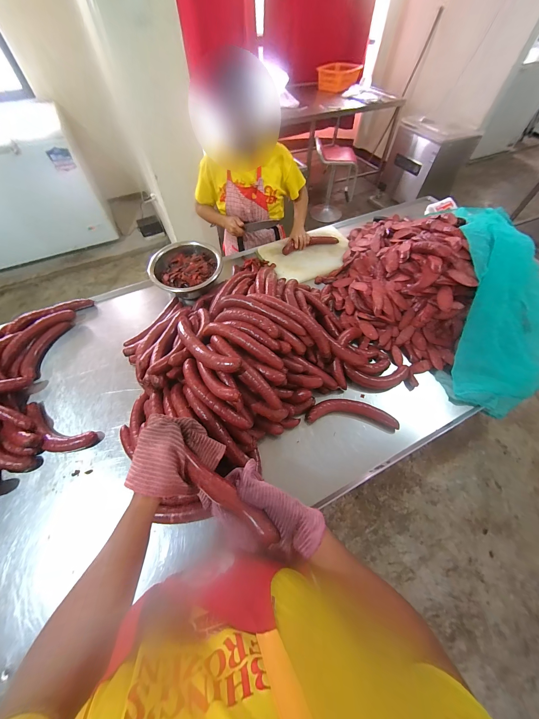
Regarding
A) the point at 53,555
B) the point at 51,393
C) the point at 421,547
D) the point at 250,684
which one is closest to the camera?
the point at 250,684

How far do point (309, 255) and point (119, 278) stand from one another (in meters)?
2.022

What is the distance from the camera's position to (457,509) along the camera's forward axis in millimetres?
1444

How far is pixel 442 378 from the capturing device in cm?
89.3

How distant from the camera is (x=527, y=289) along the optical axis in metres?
0.852

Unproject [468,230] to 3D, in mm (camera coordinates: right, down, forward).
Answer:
(659, -427, 832)

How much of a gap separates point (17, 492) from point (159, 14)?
1.894m

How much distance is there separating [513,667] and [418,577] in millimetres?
528

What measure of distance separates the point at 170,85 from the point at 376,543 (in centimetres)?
260.8

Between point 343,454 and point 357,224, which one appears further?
point 357,224

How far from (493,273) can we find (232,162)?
3.445 feet

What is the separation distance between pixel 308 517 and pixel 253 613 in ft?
0.643

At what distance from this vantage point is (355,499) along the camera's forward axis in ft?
4.701

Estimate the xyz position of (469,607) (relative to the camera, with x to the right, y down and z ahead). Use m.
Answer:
(0.946, 1.172, 1.190)

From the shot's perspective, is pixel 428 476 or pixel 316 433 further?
pixel 428 476

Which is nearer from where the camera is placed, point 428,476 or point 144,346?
point 144,346

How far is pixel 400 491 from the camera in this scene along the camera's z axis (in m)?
1.433

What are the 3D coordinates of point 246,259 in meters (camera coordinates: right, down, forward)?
(-0.108, -0.471, 1.181)

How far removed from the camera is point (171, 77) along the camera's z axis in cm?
125.4

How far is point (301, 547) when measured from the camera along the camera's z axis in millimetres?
470

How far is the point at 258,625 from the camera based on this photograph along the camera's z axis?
0.934 feet

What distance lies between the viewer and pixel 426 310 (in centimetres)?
87.8

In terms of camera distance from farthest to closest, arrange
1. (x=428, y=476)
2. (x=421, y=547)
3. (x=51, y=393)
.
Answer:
(x=428, y=476) → (x=421, y=547) → (x=51, y=393)
